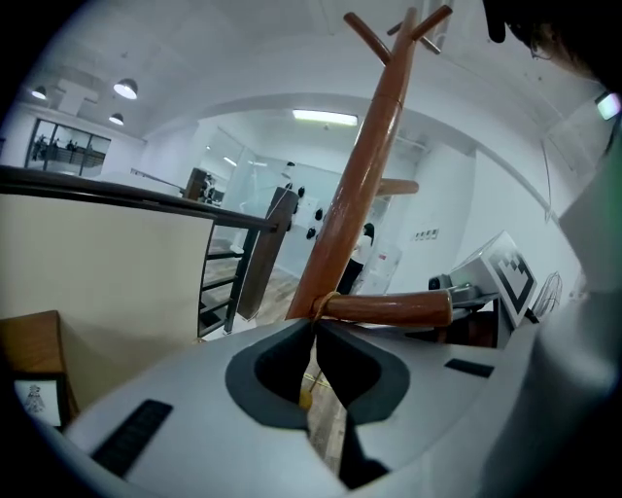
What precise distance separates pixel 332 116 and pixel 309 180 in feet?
4.536

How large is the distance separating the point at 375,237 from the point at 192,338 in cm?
292.9

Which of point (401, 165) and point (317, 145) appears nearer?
point (401, 165)

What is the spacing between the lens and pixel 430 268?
39.36 inches

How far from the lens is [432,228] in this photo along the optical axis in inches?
46.18

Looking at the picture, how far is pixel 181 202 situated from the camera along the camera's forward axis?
1.242ft

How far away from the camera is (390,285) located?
180.5 centimetres

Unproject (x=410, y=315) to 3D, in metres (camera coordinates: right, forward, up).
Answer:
(0.062, 0.078, -0.043)

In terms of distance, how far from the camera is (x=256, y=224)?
2.741 feet

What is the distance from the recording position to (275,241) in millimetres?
1119

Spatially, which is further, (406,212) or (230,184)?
(230,184)

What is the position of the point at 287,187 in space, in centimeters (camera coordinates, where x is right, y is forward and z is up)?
(-57.1, 313.3, 135.2)

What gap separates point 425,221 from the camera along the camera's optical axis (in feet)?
4.584

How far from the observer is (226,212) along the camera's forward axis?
598 millimetres

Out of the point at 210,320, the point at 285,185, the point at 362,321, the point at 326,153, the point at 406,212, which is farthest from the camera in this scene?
the point at 285,185

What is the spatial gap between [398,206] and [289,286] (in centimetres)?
254.6

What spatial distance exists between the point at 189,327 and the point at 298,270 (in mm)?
2666
